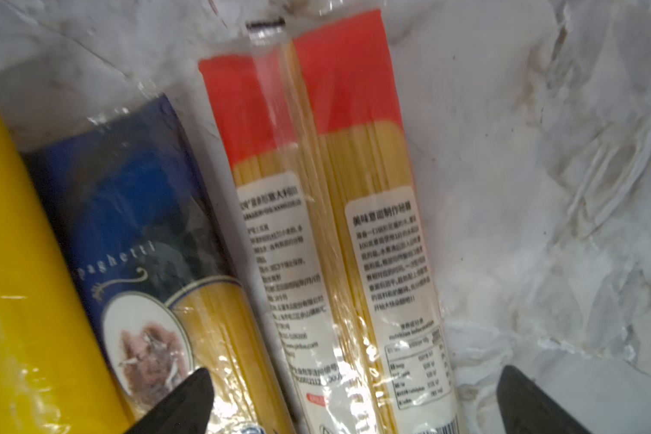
camera depth of the red-orange bag at (343,230):
13.1 cm
alignment offset from the gripper's centerline to the red-orange bag at (343,230):
left by 0.7 cm, up by 2.4 cm
